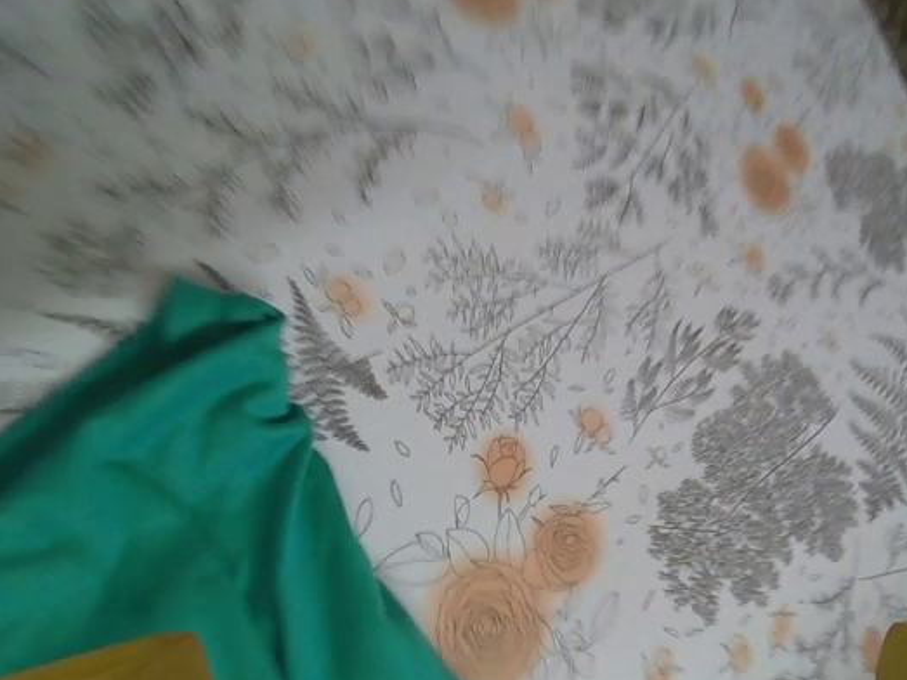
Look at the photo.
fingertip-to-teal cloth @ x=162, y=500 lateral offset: 4.0 in to the left.
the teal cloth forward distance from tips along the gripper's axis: 3.2 in.
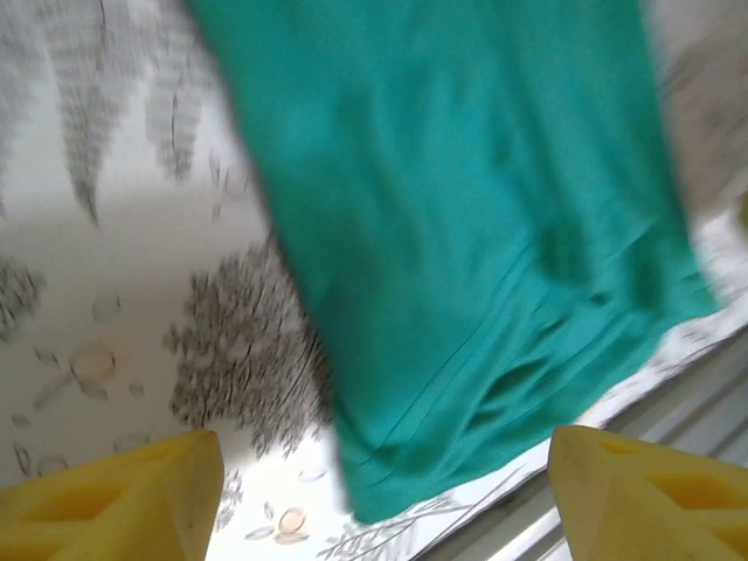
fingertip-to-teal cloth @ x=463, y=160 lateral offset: 1.0 in to the right.
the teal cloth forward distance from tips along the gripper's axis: 3.3 in.
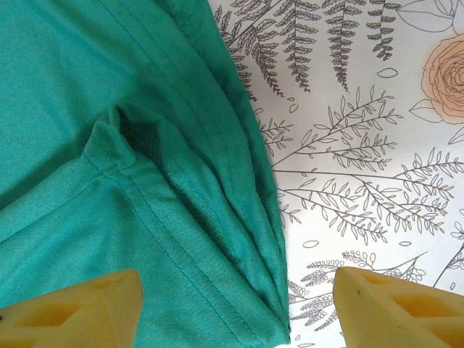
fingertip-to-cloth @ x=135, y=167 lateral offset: 1.8 in to the left.
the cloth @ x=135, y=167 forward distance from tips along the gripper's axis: 2.0 in.
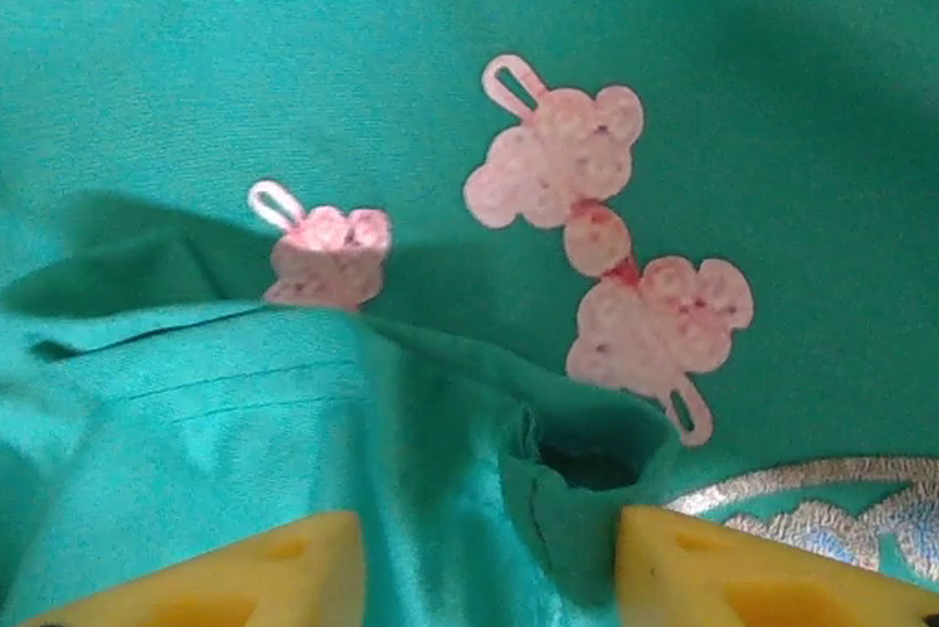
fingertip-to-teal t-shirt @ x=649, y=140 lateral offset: 1.0 in to the right.
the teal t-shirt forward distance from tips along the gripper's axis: 1.6 in.
